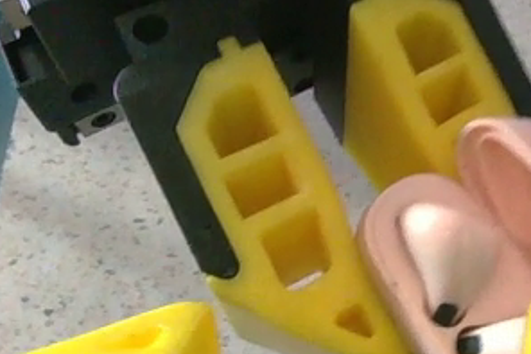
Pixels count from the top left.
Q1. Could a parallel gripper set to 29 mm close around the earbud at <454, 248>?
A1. Yep

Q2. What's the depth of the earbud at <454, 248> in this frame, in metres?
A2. 0.105 m, roughly.

